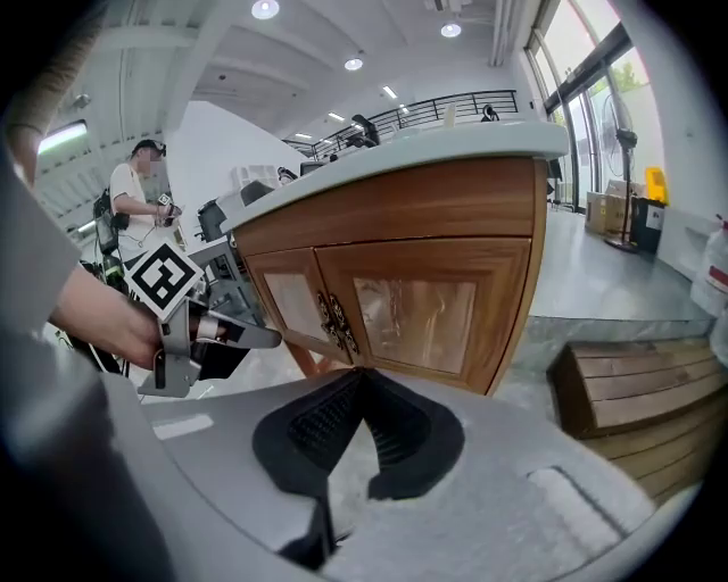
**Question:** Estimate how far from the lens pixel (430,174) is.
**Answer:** 137 mm

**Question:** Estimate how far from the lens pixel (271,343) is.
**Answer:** 201 mm

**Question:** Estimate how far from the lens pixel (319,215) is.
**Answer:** 218 mm

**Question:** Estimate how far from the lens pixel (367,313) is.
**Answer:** 276 mm

